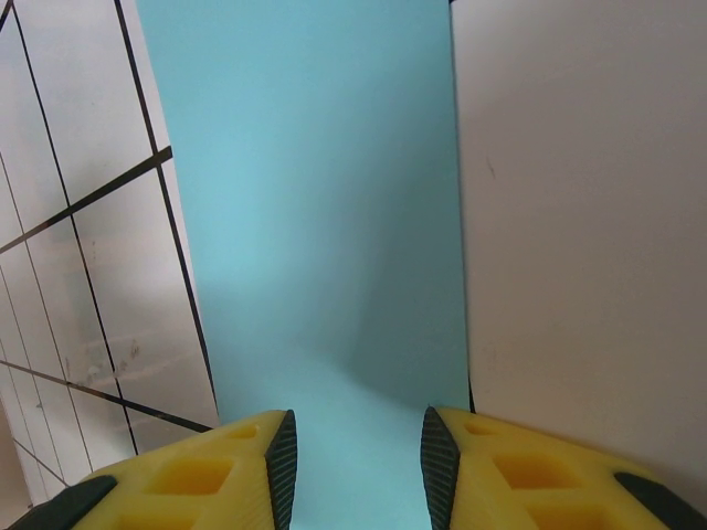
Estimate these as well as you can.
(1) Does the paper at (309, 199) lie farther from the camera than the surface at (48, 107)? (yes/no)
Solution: No.
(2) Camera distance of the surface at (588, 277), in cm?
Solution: 6.7 centimetres.
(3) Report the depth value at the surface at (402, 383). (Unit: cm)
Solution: 9.6 centimetres.
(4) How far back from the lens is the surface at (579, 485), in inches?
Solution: 2.4 inches.
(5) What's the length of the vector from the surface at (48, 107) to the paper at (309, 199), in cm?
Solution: 17.6 centimetres.
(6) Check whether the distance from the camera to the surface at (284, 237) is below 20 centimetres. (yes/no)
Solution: Yes.
